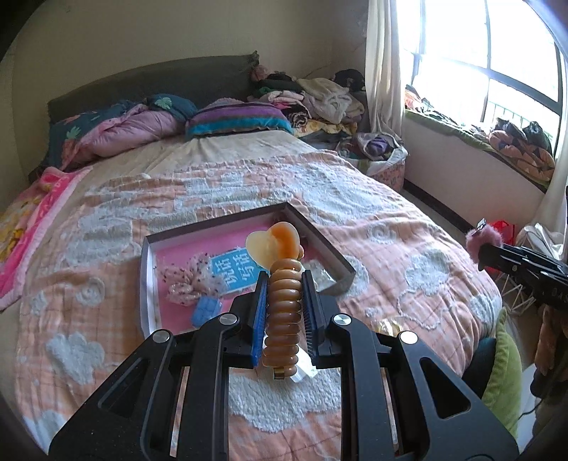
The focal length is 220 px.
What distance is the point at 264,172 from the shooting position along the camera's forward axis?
2.236 feet

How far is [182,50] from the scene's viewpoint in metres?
1.401

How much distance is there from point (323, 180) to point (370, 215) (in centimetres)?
21.4

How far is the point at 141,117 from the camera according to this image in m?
0.953

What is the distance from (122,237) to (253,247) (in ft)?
1.372

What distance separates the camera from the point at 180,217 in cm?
45.1

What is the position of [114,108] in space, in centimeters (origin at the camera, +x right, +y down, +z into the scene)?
(-101.4, -70.8, 87.5)

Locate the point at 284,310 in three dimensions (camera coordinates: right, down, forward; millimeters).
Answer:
(1, 41, 101)

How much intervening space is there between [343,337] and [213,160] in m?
0.812

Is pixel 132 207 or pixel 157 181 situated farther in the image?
pixel 157 181

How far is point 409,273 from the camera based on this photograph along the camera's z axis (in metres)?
0.349

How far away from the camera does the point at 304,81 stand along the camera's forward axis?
1.710 metres

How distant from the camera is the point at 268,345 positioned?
0.095 m

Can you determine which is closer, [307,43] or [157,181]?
[157,181]

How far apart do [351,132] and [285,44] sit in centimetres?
121.8

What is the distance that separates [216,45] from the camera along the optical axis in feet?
4.930

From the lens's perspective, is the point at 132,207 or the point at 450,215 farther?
the point at 450,215
